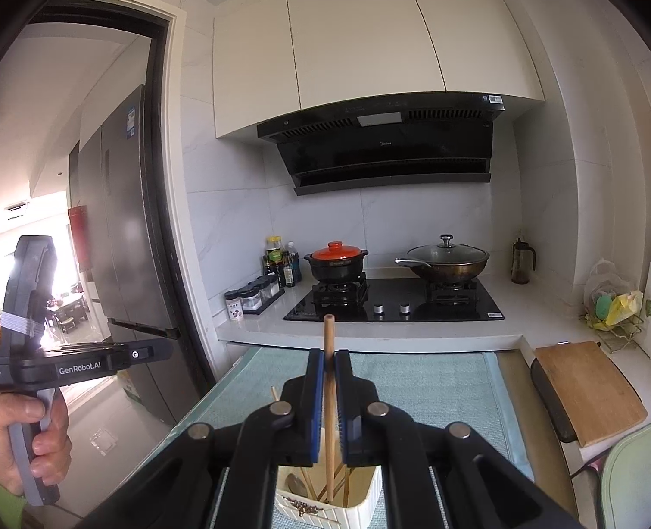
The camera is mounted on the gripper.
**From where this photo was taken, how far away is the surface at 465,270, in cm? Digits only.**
79.7

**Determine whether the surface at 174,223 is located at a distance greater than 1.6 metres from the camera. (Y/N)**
N

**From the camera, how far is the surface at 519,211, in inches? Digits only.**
39.0

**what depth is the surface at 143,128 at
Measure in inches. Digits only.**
28.3

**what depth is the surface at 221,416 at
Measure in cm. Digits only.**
54.3

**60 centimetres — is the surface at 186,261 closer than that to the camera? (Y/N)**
N

